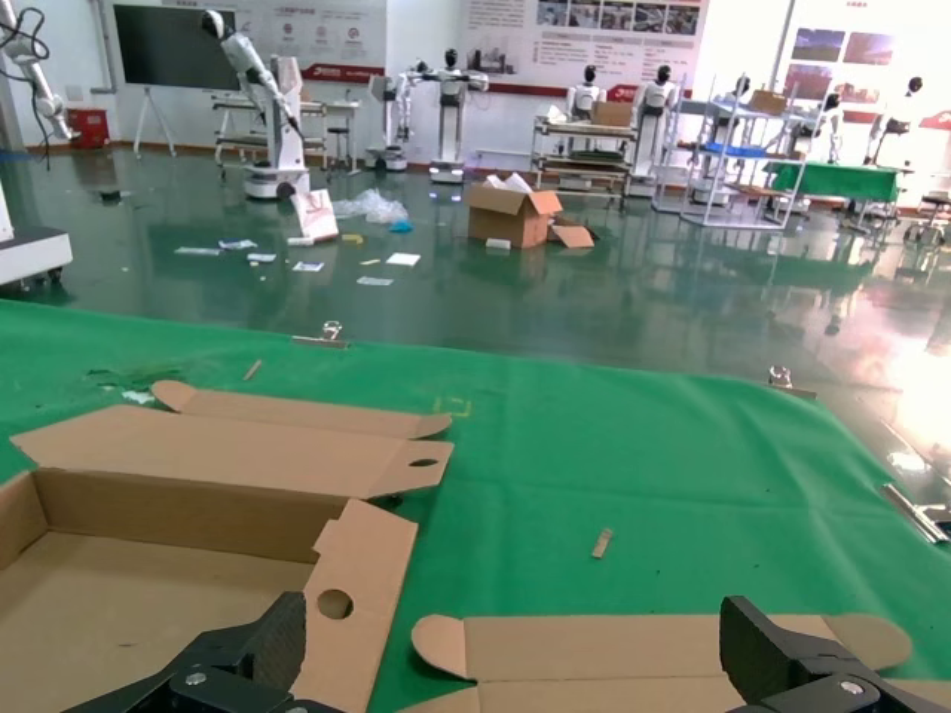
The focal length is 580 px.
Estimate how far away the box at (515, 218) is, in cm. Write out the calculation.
Actual span ≈ 54.1 cm
Edges: (470, 214), (547, 221)
Span in pixels = √((547 - 470)² + (221 - 214)²) = 77 px
Depth = focal length × actual span / span in pixels = 580 × 54.1 / 77 = 407.5 cm
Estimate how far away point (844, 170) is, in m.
4.57
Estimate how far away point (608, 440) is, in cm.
58.4
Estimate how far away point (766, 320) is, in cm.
309.9
